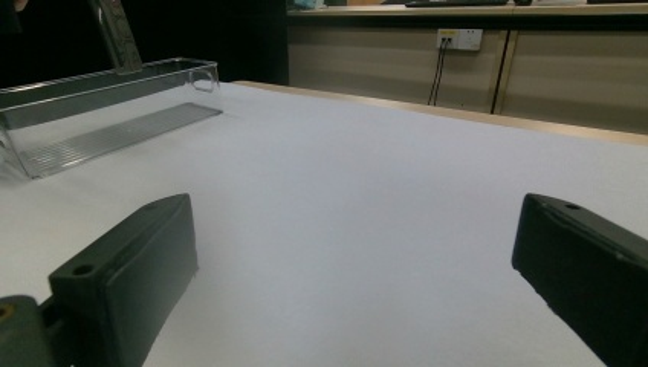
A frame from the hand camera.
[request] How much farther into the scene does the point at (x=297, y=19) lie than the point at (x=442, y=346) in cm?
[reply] roughly 146.6 cm
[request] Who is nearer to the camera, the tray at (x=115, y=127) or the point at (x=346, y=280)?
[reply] the point at (x=346, y=280)
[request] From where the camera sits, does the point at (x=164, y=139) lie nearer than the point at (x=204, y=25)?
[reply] yes
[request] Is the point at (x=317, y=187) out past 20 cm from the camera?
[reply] yes
